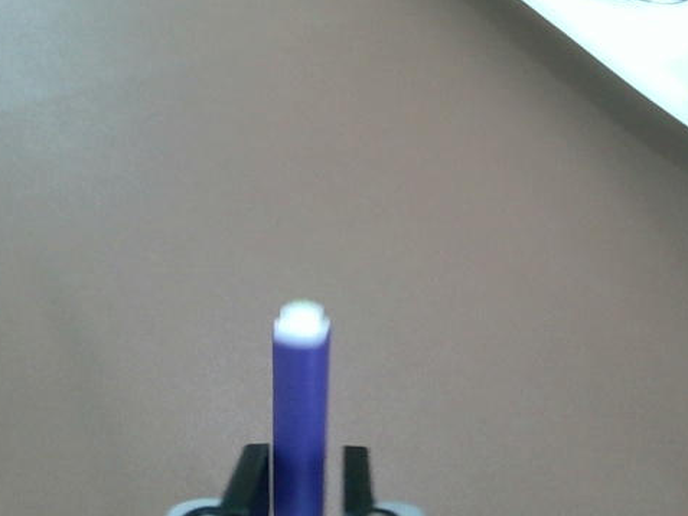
Operator: Tell me the distance from the viewpoint to the pen near (x=302, y=451).
Robot: 14.6 centimetres
Operator: Point (x=462, y=123) is less than 100 centimetres from camera, true?
Robot: yes
Operator: Is point (x=440, y=56) out past 20 centimetres from the camera?
Robot: yes
Operator: When you look at this picture and think about how far things are from the camera, which would you say is nearer, point (x=371, y=268) or point (x=88, y=460)?
Robot: point (x=88, y=460)
